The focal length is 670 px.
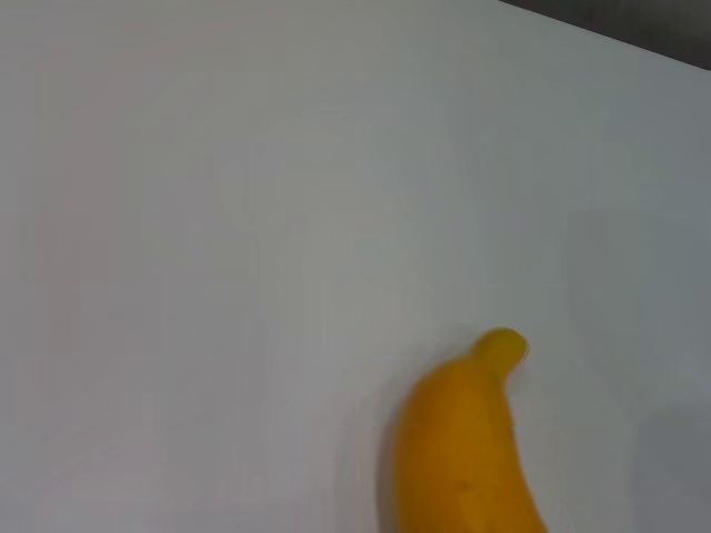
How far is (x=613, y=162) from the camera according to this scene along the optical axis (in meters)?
0.405

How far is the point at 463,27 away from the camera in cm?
43.0

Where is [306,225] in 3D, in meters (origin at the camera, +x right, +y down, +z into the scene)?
(-0.018, -0.019, 0.296)

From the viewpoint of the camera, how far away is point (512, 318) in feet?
1.018

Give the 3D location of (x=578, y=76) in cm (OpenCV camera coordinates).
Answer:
(15.1, -12.7, 44.8)

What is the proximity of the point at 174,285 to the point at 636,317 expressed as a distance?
0.225 meters

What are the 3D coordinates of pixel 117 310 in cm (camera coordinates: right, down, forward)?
(-8.3, 1.5, 24.5)

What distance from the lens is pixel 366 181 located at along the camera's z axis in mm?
323

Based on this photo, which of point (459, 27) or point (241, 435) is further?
point (459, 27)

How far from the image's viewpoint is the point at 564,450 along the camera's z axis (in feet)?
0.927

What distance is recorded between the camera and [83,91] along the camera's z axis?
29.2 cm

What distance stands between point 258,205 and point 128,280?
66mm

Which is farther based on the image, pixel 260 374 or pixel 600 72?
pixel 600 72

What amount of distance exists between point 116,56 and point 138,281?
0.119 metres

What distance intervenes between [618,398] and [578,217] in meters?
0.104

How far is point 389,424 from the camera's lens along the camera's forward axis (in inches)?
10.16

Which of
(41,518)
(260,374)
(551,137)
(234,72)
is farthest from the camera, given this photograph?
(551,137)

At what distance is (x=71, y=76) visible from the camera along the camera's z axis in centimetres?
29.4

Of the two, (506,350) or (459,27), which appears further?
(459,27)

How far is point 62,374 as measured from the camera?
0.743 ft

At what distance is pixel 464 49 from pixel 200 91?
180mm

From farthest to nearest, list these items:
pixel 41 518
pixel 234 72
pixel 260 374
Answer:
pixel 234 72
pixel 260 374
pixel 41 518
